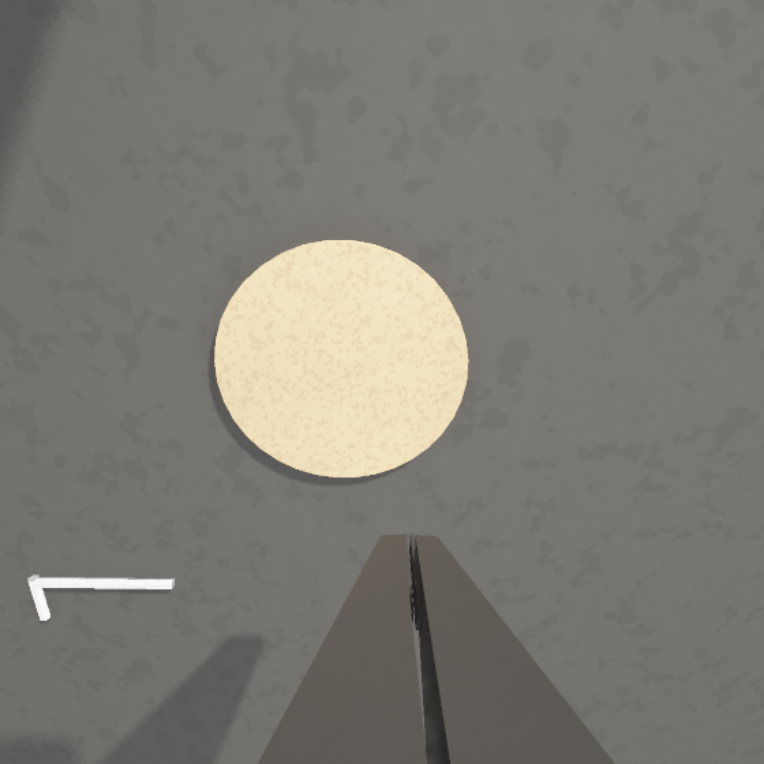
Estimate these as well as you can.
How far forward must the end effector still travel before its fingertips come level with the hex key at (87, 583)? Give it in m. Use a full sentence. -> Along where the gripper points, the separation between its tips and the hex key at (87, 583) is 0.056 m.
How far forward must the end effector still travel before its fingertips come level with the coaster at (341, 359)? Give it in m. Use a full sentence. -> Along where the gripper points, the separation between its tips and the coaster at (341, 359) is 0.059 m.
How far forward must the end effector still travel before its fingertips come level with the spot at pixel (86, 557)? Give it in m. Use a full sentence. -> Along where the gripper points, the separation between its tips and the spot at pixel (86, 557) is 0.060 m.
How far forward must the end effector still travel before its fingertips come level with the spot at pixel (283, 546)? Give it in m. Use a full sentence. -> Along where the gripper points, the separation between its tips and the spot at pixel (283, 546) is 0.061 m.
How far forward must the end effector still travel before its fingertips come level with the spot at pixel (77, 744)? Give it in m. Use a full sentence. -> Along where the gripper points, the separation between its tips and the spot at pixel (77, 744) is 0.058 m.
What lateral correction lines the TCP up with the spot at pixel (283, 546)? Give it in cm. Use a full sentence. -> With respect to the gripper tips, the lateral displacement of the spot at pixel (283, 546) is 4.6 cm to the left.
